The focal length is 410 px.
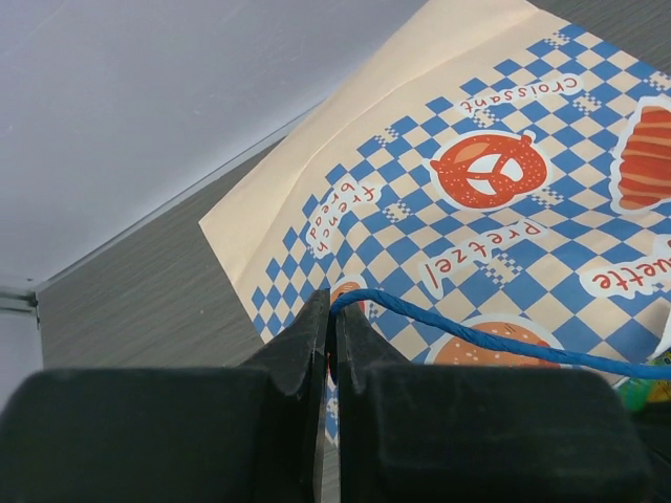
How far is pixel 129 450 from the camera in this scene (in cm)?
3.0

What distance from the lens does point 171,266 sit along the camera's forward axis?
0.52 meters

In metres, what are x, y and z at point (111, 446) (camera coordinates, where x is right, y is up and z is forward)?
(-0.017, -0.015, 0.030)

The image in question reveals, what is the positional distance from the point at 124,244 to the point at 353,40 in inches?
15.67

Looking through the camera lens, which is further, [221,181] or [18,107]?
[221,181]

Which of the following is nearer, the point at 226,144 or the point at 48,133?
the point at 48,133

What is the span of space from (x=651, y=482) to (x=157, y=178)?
0.56 metres

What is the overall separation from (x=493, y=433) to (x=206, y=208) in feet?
1.72

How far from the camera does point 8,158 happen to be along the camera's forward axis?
1.374ft

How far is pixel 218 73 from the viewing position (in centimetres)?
42.4

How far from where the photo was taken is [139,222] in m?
0.56

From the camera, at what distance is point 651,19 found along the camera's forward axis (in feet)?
1.23

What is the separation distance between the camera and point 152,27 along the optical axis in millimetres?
358

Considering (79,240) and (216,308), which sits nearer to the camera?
(216,308)

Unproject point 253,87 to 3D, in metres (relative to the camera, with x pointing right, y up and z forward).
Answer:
(-0.093, 0.184, 0.456)

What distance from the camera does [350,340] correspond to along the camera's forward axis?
0.10 meters

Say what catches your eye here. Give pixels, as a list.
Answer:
- blue cord handle (472, 337)

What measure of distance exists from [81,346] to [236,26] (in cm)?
44.9
